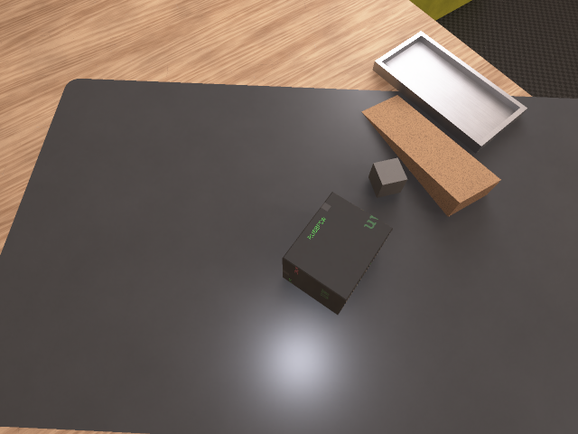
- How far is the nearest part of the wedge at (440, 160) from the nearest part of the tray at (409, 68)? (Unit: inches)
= 0.2
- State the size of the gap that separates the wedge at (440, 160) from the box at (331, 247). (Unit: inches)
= 3.2
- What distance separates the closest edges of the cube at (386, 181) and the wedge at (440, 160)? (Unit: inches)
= 0.7
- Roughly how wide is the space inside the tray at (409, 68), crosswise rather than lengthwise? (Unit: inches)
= 2.8
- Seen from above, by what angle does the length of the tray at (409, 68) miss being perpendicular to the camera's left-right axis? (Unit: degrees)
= 41
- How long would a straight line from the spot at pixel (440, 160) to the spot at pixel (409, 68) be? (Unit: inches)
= 5.7
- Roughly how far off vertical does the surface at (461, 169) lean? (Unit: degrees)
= 79
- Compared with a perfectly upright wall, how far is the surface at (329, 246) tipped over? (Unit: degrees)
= 90
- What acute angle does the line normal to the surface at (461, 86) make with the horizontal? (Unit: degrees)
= 90
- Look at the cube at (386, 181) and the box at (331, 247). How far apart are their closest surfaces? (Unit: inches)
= 2.0
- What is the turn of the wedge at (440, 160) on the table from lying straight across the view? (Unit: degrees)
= 60
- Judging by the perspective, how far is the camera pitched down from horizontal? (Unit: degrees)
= 64
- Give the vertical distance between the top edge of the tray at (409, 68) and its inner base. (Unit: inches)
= 0.3
